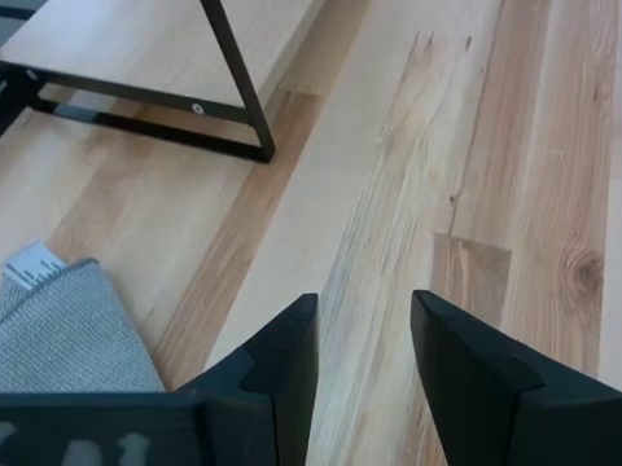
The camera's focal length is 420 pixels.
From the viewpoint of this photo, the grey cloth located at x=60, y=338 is 19 cm away.
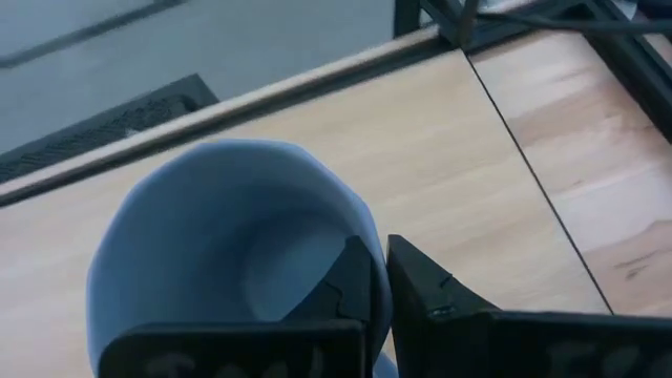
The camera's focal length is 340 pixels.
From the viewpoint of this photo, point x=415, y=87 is 24 cm away.
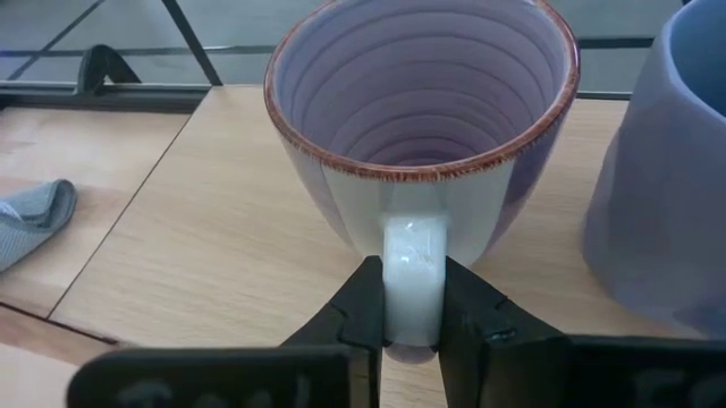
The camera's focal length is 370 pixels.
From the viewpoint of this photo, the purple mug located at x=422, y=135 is 16 cm away.
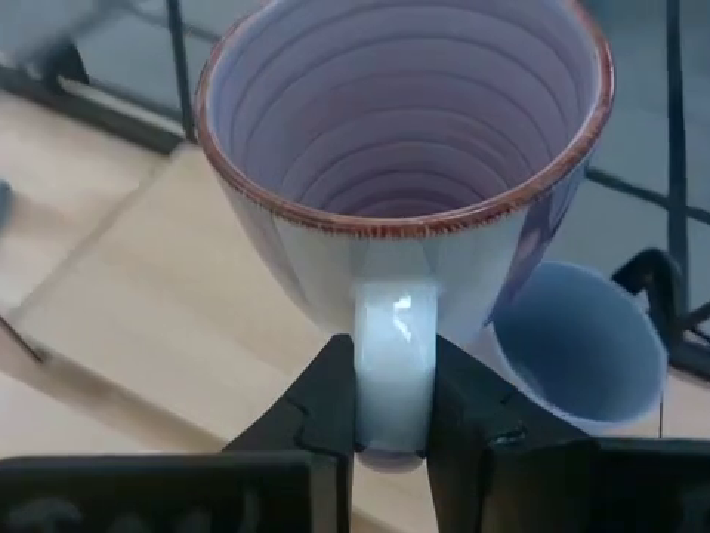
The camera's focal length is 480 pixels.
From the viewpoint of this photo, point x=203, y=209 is 36 cm away.
